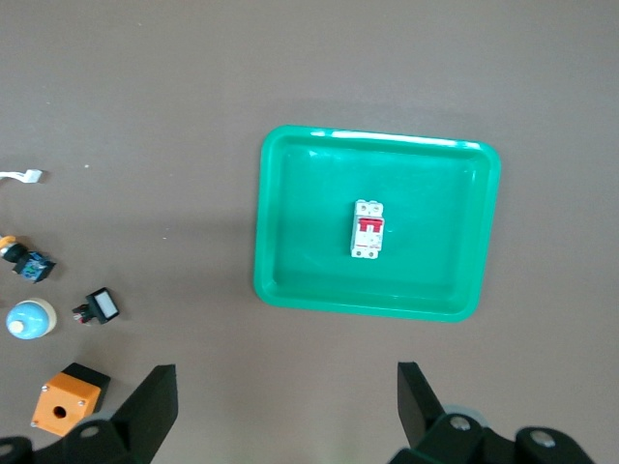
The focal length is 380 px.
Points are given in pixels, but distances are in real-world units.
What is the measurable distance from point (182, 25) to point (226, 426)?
0.633m

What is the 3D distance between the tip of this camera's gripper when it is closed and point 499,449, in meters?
0.089

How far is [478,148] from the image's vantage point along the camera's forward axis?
0.514 metres

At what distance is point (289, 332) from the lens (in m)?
0.597

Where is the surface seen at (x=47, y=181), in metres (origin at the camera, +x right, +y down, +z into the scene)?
(-0.406, -0.080, 0.570)

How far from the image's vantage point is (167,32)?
52.6 cm

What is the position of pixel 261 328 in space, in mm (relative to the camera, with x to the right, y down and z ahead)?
(-80, 151, 598)

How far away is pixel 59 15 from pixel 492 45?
61.1 cm

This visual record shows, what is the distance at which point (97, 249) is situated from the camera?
587 millimetres

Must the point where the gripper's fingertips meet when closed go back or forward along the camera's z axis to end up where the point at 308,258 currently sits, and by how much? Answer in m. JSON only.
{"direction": "forward", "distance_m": 0.412}

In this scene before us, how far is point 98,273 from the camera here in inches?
23.36

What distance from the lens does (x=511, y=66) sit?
51.4 cm

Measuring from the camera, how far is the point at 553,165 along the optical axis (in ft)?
1.756

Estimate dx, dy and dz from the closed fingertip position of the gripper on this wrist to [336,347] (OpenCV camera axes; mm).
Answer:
(50, 123, 434)

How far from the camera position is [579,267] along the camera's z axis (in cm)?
55.9

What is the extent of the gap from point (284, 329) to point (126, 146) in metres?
0.370

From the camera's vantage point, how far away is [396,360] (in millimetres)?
597

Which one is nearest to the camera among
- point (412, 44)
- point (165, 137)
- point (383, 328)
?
point (412, 44)

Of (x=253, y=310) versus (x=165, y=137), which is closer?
(x=165, y=137)

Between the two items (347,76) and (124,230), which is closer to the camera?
(347,76)

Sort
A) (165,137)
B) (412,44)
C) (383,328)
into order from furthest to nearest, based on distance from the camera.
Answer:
(383,328) > (165,137) > (412,44)

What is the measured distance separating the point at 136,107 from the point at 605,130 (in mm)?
674

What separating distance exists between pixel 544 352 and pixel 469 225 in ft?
0.794

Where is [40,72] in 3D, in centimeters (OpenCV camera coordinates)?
(-39.8, -23.5, 54.3)

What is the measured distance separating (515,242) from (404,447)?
0.382m

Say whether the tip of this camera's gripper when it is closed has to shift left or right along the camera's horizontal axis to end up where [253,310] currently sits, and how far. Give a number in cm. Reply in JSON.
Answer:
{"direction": "left", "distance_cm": 8.1}
